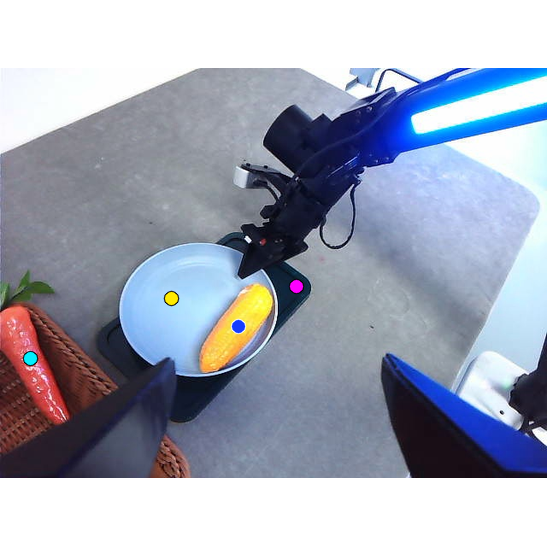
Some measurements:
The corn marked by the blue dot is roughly 2 in across.
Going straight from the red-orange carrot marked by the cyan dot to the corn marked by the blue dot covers 9 in.
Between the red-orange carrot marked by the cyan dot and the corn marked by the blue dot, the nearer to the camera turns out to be the red-orange carrot.
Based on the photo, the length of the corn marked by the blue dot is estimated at 5 in.
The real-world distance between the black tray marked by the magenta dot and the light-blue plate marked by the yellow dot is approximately 7 in.
